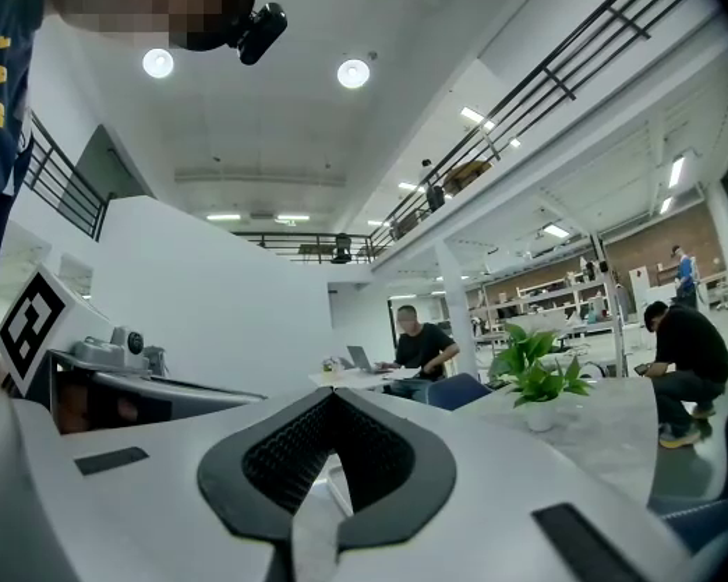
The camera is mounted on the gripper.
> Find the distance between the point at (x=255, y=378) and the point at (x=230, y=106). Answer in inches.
Around 226.6 inches.
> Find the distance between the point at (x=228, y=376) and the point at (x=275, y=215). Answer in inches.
Around 253.7 inches.
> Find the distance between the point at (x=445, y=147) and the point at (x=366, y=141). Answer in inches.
Around 87.5 inches.
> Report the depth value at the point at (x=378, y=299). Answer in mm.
It's about 6921 millimetres away.
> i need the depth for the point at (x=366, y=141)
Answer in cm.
Depth: 521.4 centimetres.
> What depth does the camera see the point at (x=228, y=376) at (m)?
About 2.473 metres.
